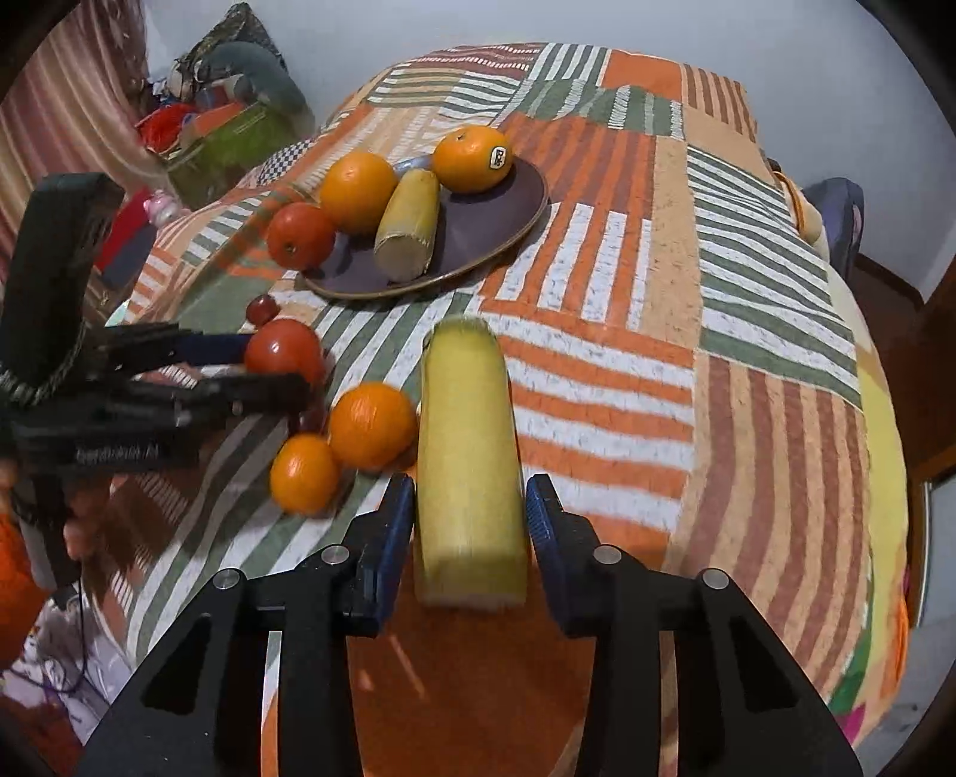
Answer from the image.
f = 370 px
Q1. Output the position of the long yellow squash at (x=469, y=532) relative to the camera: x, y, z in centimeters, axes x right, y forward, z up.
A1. (0.1, 10.5, -4.1)

